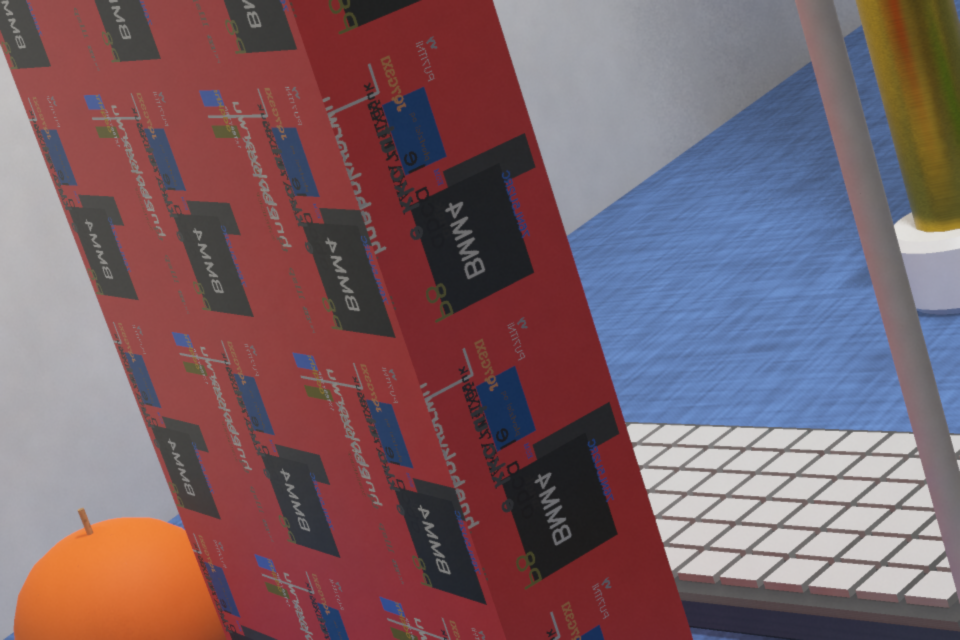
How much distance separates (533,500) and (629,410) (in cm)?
41.1

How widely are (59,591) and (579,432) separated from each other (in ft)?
0.92

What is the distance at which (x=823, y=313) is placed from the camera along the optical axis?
102.2cm

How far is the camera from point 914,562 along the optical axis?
710mm

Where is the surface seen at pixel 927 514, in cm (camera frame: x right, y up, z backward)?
(15.2, -6.6, -74.1)

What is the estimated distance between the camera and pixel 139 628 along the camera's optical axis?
0.78 m

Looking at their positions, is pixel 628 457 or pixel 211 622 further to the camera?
pixel 211 622

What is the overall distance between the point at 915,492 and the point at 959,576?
0.12 meters

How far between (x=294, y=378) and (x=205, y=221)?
0.167ft

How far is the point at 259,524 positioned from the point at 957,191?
414 mm

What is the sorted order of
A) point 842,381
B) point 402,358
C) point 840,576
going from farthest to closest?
point 842,381
point 840,576
point 402,358

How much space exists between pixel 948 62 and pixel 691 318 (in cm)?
19.8

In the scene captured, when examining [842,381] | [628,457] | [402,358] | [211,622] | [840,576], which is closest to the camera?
[402,358]

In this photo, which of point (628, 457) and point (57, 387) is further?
point (57, 387)

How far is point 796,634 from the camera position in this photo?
0.72 metres

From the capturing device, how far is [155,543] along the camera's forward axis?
79.8 cm

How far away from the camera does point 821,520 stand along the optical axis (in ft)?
2.50

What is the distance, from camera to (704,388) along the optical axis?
3.202 feet

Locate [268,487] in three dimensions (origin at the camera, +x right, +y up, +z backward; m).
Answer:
(-0.063, -0.050, -0.656)

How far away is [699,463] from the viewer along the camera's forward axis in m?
0.85

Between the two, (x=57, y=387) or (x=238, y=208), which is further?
(x=57, y=387)

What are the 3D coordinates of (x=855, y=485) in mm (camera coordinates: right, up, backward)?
(134, -59, -782)

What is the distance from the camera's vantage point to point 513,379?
565 mm
